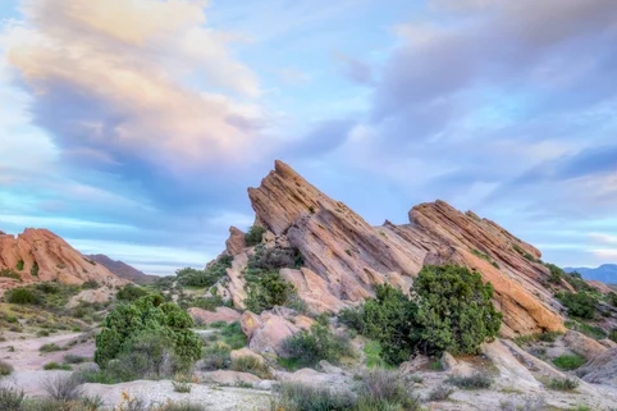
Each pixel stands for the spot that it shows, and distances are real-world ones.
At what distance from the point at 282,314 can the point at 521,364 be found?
44.3ft

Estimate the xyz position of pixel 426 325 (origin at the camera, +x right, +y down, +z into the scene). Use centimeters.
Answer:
(475, 484, 1725)

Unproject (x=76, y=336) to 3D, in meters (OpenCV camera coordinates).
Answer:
(-16.31, 9.21, 30.26)

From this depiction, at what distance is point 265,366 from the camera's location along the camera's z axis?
17.0m

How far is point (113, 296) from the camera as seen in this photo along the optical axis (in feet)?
170

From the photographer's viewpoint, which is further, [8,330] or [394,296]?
[8,330]

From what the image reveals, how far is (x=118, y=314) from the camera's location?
61.2ft

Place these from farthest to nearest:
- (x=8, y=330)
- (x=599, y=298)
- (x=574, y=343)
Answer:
(x=599, y=298), (x=8, y=330), (x=574, y=343)

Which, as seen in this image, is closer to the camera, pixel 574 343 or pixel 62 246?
pixel 574 343

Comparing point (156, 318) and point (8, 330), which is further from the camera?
point (8, 330)

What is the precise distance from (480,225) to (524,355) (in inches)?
1753

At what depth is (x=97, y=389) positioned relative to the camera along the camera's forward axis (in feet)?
33.6

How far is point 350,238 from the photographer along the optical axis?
47406 millimetres

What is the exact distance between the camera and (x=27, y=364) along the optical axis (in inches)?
843

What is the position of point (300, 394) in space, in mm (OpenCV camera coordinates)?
(-191, 4438, 10049)

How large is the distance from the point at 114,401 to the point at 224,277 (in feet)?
126

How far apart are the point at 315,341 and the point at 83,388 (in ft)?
36.5

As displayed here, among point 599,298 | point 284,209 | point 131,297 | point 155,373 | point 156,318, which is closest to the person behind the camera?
point 155,373

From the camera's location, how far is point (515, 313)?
86.4 feet

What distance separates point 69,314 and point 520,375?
40863 millimetres

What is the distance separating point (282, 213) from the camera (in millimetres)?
59119

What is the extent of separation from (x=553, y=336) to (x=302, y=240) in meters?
27.4

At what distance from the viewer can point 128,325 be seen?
722 inches
